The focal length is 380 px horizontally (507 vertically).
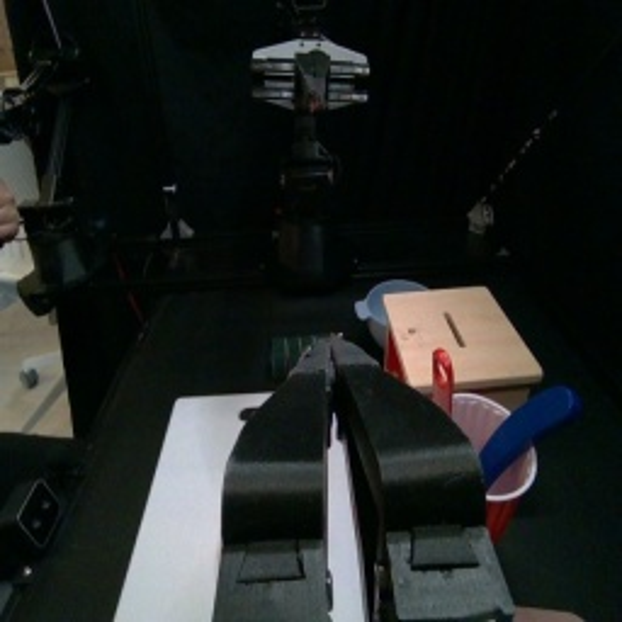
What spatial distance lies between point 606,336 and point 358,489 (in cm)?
71.1

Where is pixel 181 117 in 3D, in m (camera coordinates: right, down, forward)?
(-0.313, -0.340, 0.899)

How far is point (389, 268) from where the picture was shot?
0.882 meters

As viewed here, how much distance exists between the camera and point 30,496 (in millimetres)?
407

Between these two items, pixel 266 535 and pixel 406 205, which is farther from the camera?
pixel 406 205

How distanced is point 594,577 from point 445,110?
2.610ft

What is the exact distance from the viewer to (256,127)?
914 mm

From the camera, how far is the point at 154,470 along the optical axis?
490 mm

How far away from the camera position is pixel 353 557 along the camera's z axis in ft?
1.317

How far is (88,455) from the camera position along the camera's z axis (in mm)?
508

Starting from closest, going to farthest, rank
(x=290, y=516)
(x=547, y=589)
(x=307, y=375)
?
(x=290, y=516), (x=307, y=375), (x=547, y=589)

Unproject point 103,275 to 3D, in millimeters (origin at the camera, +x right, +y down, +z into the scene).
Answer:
(-491, -58, 887)

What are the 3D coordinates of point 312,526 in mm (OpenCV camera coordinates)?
(0, 30, 70)

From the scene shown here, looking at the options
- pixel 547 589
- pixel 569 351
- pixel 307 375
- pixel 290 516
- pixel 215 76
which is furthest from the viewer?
pixel 215 76

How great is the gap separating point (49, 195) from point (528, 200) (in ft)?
3.315

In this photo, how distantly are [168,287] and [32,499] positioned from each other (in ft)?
1.543

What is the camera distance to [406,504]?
0.232 feet

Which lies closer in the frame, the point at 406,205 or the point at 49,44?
the point at 49,44

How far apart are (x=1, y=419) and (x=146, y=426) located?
145.4 cm

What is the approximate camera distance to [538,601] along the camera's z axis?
0.367 meters

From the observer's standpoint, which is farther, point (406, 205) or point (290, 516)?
point (406, 205)

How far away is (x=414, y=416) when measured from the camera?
87 millimetres

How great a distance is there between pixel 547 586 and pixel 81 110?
1051mm
